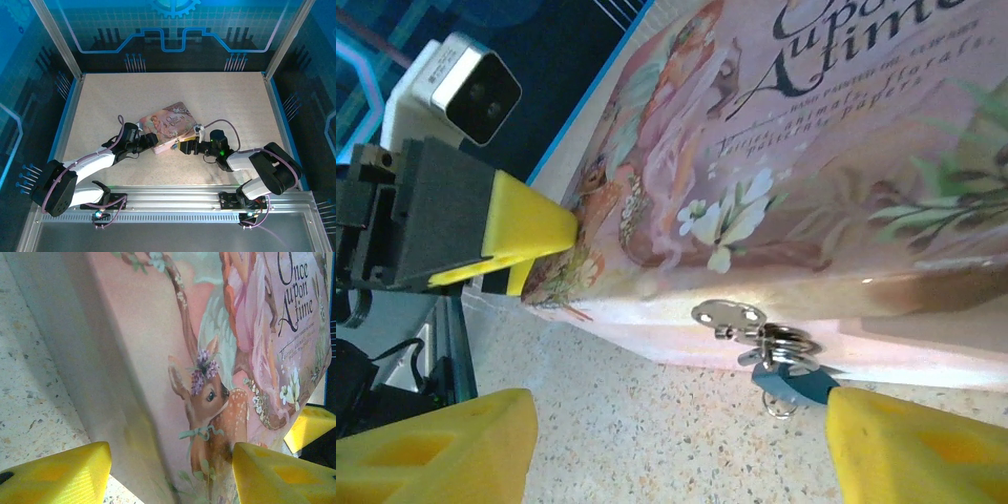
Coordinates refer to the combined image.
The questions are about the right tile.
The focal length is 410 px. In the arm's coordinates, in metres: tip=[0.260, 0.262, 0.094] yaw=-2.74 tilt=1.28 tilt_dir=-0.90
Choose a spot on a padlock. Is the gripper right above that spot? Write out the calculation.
Padlock: pixel (795, 383)
Where the gripper would land: (683, 410)
Offset right in the image ~ 0.003 m
Offset up in the image ~ 0.024 m
Image right, in the arm's axes = (cos(yaw), sin(yaw)) = (cos(-2.74), sin(-2.74)) = (-0.920, -0.391)
Image up, in the arm's axes = (-sin(yaw), cos(yaw)) = (0.391, -0.920)
Move = offset right * image right + offset up * image up = 0.003 * (-0.920, -0.391) + 0.024 * (0.391, -0.920) = (0.007, -0.023) m
New position = tip + move = (0.260, 0.262) + (0.007, -0.023) = (0.267, 0.239) m
Length of the move = sqrt(0.007**2 + (-0.023)**2) = 0.024 m
Lined up (within 0.02 m)? 0.024 >= 0.02, so no
